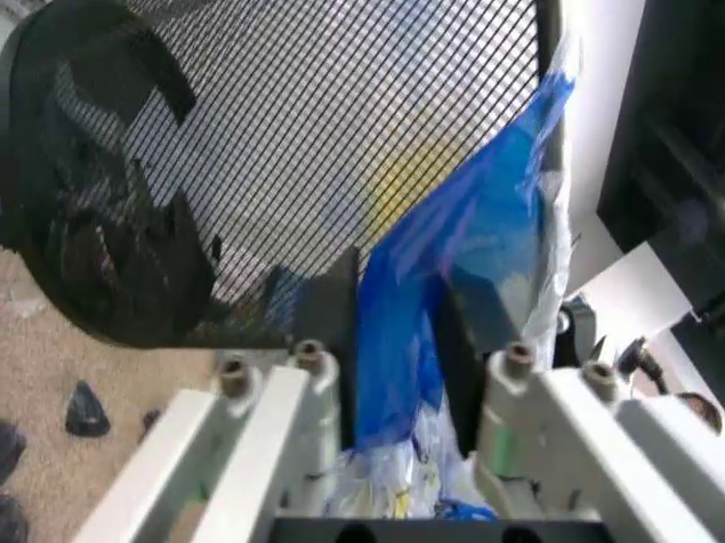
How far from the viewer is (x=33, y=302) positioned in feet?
1.552

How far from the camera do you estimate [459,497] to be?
3.017ft

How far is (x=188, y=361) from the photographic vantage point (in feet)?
2.215

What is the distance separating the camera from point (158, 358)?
613 millimetres
